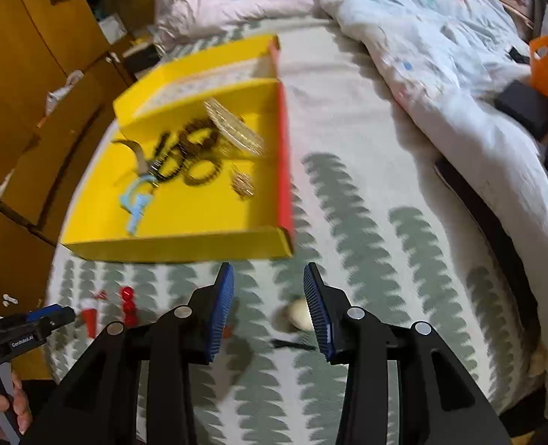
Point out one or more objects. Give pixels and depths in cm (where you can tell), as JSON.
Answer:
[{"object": "red divider", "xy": [284, 158], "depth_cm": 20.9}, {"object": "cream duck clip", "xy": [298, 316], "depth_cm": 17.2}, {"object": "rumpled quilt", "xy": [440, 45]}]

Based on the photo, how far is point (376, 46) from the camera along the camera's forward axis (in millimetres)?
313

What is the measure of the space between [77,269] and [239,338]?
0.984ft

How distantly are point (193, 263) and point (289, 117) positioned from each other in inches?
9.78

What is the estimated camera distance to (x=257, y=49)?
0.452 m

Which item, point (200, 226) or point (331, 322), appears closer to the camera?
point (331, 322)

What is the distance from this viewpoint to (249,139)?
0.898 ft

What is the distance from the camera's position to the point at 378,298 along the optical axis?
189 mm

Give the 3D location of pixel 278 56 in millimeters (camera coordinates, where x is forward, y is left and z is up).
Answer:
(440, -14, 383)

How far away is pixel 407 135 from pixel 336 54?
265mm

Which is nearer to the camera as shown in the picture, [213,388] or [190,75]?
[213,388]

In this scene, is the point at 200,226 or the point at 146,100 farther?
the point at 146,100

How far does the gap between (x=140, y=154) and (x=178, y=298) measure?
230mm

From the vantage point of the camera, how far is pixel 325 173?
0.859ft

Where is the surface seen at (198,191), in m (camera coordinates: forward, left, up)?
(0.282, 0.095, 0.039)

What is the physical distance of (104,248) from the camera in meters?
0.229

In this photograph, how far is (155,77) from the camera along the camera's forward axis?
0.457m

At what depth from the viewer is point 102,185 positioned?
0.326 m
